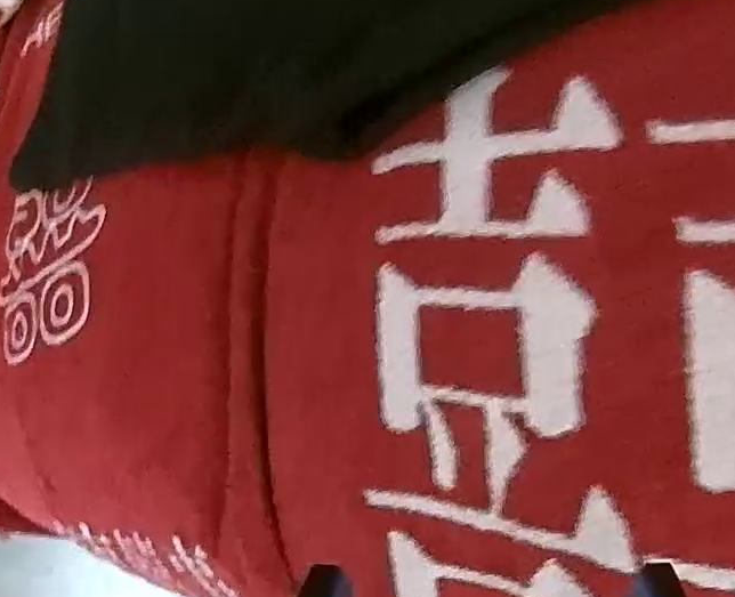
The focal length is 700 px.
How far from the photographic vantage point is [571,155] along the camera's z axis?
0.611 feet

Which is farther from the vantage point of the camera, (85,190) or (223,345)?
(85,190)

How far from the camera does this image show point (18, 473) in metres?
0.552

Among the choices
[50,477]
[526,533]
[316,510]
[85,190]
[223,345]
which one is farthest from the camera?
[50,477]

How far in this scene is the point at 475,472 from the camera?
208 millimetres

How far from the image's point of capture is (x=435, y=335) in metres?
0.218

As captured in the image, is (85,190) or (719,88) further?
(85,190)

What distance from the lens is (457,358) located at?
0.693ft

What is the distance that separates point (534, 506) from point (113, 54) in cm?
34.2

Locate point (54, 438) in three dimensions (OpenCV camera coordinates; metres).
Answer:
(-0.226, 0.091, 0.459)

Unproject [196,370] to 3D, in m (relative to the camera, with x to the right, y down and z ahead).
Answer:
(-0.084, 0.033, 0.339)

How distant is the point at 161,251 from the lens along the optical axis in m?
0.361

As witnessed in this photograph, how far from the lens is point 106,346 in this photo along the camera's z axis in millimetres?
394

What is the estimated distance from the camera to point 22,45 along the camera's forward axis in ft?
1.899

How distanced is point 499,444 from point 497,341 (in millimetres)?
30

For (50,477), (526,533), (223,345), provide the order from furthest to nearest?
(50,477)
(223,345)
(526,533)

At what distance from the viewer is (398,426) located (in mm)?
232

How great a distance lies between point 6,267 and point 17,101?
154 mm

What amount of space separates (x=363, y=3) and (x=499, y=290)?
0.126 metres

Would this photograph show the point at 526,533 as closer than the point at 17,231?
Yes

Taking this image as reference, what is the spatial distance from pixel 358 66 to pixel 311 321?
0.098 metres

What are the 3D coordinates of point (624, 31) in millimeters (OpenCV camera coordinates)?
(68, -77, 177)

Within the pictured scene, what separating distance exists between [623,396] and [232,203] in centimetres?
21.6
